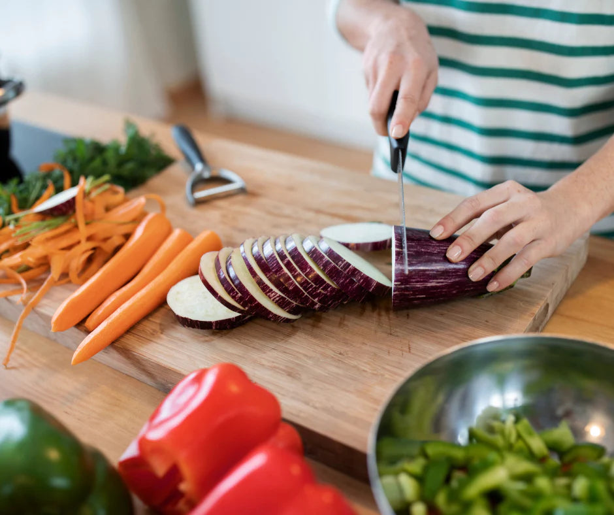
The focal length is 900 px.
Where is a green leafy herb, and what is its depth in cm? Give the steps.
Pixel: (115, 158)
Opposite edges: (55, 157), (171, 159)
Apparent size = √((171 - 55)² + (159 - 157)²) = 116 px
Actual size ≈ 14.2 cm
Distance = focal length · actual size / apparent size = 900 · 14.2 / 116 = 110.2 cm
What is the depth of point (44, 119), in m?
1.314
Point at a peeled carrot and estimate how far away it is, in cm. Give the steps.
Pixel: (146, 297)
Opposite edges: (72, 363), (217, 234)
Apparent size = √((217 - 72)² + (363 - 234)²) = 194 px
Actual size ≈ 18.8 cm
Distance = focal length · actual size / apparent size = 900 · 18.8 / 194 = 87.2 cm
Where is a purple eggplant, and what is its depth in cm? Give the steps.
Pixel: (432, 271)
Opposite edges: (393, 265), (528, 275)
Apparent size = √((528 - 393)² + (275 - 265)²) = 135 px
Actual size ≈ 12.5 cm
Distance = focal length · actual size / apparent size = 900 · 12.5 / 135 = 83.3 cm
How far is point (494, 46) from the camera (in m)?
0.975
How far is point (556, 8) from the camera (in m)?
0.921
